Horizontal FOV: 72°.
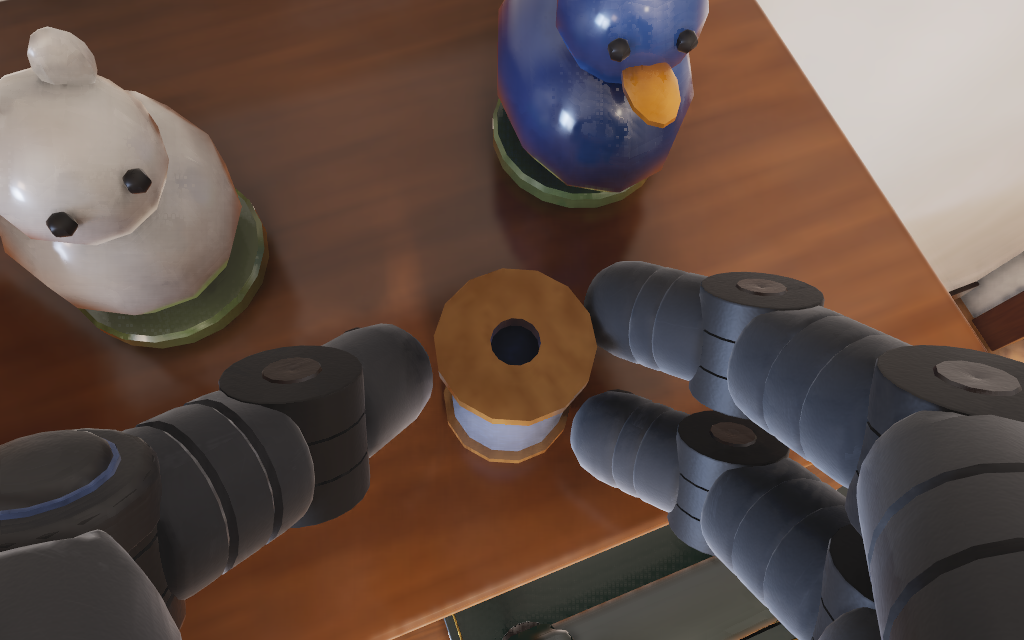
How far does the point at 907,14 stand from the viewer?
435mm

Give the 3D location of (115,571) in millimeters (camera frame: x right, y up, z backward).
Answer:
(-43, -27, -76)

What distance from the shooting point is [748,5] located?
0.760 feet

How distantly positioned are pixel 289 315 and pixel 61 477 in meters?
0.102

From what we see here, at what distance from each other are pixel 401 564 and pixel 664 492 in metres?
0.065

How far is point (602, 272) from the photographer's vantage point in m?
0.144

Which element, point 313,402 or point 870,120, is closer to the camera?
point 313,402

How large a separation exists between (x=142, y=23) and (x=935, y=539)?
245mm

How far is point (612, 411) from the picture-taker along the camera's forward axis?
149 mm

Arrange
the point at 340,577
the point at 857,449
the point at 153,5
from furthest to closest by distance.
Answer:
the point at 153,5
the point at 340,577
the point at 857,449

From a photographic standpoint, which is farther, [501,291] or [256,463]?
[501,291]

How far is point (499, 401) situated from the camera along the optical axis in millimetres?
133

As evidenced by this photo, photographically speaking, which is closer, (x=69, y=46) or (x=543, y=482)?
(x=69, y=46)

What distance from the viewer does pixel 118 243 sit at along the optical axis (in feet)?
0.463

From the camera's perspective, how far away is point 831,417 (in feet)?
0.323

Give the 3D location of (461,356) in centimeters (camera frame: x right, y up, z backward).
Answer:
(-1.0, -0.7, -13.6)

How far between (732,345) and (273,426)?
0.077 meters

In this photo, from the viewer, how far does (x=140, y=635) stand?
0.233ft

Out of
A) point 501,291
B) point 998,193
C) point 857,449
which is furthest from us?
point 998,193

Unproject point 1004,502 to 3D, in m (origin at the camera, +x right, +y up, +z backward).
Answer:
(0.045, -0.017, -0.064)

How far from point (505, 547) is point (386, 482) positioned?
0.033 meters

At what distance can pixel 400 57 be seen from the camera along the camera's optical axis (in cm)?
21.8

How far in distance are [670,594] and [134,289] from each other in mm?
442
